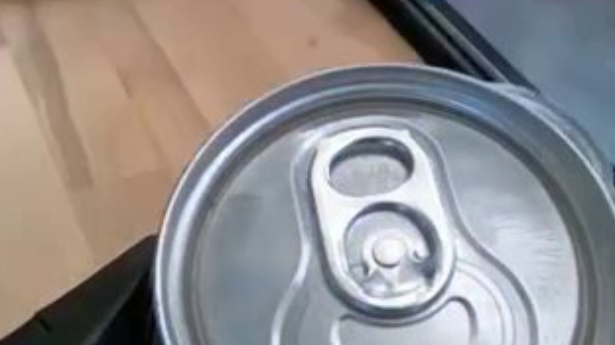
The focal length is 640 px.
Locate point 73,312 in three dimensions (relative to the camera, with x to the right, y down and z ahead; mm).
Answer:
(-28, 17, 78)

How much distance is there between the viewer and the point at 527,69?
77.78 inches

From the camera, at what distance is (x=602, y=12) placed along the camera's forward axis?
235.8cm

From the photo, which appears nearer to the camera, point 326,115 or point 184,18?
point 326,115

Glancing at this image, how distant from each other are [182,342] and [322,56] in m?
0.342

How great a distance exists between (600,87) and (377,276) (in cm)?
216.6

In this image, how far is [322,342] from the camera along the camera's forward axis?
0.072 metres

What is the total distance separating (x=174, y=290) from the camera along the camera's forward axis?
78 millimetres

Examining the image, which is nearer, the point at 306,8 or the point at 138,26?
the point at 138,26

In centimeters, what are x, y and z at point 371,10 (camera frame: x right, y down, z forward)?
(4.5, -11.3, 44.9)

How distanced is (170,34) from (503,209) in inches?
13.06

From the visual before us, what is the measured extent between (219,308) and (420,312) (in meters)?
0.023

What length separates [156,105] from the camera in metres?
0.341

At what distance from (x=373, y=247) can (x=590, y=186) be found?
2.9cm

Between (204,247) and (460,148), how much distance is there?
0.116 ft

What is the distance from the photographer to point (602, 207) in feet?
0.257

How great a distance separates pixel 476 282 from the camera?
7.4 centimetres

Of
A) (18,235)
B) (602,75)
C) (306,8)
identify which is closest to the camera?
(18,235)

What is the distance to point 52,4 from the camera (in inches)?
14.75

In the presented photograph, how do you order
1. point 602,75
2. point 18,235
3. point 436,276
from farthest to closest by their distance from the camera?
point 602,75 → point 18,235 → point 436,276

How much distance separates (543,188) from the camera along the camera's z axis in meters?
0.081

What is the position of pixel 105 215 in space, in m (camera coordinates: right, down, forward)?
(-0.090, 0.019, 0.289)

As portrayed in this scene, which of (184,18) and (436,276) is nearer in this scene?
(436,276)
